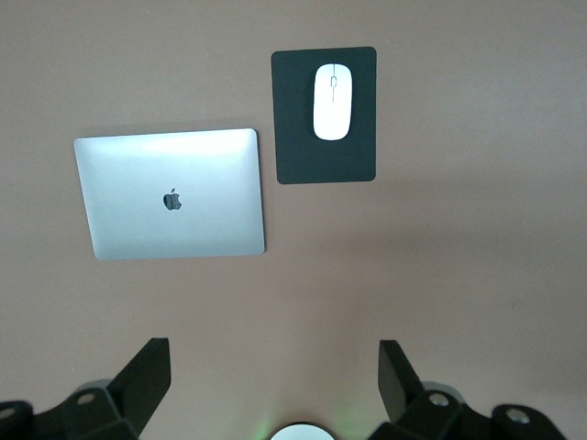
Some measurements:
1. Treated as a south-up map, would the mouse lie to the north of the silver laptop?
no
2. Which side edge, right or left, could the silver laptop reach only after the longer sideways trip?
right
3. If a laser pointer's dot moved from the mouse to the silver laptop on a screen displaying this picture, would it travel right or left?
left
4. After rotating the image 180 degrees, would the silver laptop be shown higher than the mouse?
yes
